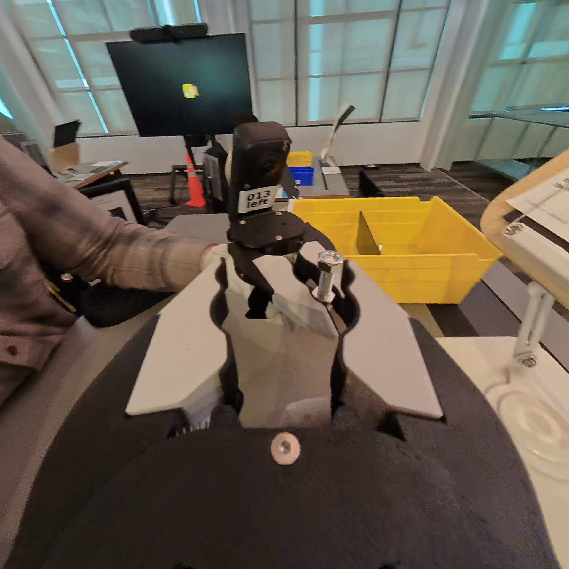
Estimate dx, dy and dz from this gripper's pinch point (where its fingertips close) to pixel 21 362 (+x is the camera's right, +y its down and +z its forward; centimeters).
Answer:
(-29.8, 10.3, 11.8)

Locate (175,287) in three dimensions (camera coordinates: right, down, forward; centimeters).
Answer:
(-17.0, 0.4, 37.3)

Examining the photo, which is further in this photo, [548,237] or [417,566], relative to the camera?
[548,237]

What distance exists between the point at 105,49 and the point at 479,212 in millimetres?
6299

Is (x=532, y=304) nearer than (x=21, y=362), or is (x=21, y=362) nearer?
(x=532, y=304)

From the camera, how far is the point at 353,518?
0.041 meters

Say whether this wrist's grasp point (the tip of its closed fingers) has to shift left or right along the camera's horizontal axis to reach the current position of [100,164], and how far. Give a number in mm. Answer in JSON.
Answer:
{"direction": "left", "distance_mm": 2120}

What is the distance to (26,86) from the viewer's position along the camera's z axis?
161.26 inches

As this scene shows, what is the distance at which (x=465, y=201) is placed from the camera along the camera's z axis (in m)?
3.372

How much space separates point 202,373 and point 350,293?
0.066m

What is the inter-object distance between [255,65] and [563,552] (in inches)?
216.56

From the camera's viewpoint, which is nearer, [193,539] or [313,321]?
[193,539]

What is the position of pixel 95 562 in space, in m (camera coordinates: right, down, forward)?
(-0.029, 0.042, 0.036)

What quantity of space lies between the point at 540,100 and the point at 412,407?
6.618 metres

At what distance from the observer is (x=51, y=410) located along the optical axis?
0.284 meters

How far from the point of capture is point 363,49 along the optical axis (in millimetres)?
3832

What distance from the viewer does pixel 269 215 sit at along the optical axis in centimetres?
24.7

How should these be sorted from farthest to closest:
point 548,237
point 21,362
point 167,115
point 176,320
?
point 167,115
point 21,362
point 548,237
point 176,320

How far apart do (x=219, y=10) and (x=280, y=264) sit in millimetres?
5205

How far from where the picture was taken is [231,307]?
407 mm

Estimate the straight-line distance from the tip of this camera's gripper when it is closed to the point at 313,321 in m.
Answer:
0.049

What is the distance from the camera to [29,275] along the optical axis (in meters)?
0.305

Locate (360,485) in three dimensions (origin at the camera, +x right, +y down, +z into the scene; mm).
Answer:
(14, 38, 45)

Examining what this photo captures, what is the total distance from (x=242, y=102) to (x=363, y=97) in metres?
2.445

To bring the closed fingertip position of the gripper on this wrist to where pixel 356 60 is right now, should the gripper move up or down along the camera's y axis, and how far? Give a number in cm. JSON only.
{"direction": "up", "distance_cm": 366.2}

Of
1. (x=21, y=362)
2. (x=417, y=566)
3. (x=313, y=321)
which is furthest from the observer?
(x=21, y=362)

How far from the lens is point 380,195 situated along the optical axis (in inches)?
45.43
